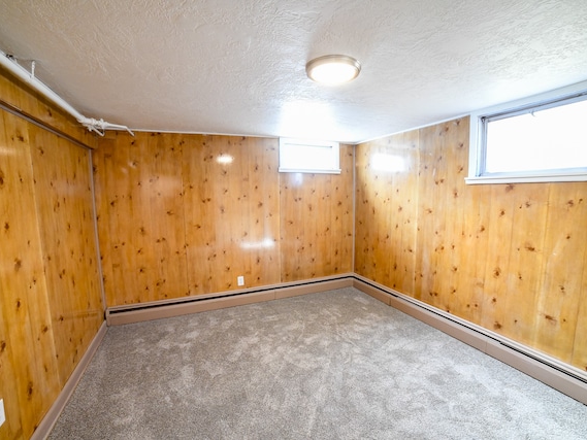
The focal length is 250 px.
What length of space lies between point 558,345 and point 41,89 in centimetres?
406

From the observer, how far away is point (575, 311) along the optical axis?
6.16ft

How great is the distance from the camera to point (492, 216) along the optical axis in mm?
2355

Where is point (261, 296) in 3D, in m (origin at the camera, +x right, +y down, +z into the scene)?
(-0.46, 1.09, 3.60)

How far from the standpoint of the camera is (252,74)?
1630mm

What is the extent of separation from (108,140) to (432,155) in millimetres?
3728

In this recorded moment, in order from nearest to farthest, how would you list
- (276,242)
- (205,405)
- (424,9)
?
(424,9)
(205,405)
(276,242)

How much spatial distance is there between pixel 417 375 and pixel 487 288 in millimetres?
1098

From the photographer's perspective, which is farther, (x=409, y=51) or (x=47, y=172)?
(x=47, y=172)

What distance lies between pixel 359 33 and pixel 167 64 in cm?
110

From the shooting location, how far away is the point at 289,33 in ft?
3.98

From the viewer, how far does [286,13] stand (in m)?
1.08

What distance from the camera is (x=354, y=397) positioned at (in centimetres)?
185

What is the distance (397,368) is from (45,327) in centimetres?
267

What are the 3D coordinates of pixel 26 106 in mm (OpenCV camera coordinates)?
(-1679, -712, 1564)

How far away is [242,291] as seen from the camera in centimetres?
355

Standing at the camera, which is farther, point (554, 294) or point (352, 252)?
point (352, 252)

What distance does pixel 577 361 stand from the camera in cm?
187

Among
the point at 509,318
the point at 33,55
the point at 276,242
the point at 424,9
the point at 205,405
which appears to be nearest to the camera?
the point at 424,9

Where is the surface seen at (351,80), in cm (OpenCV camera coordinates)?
(39, -95, 173)

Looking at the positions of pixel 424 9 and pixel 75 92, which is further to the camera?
pixel 75 92

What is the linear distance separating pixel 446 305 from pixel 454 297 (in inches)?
5.7

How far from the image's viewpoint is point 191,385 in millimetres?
1978
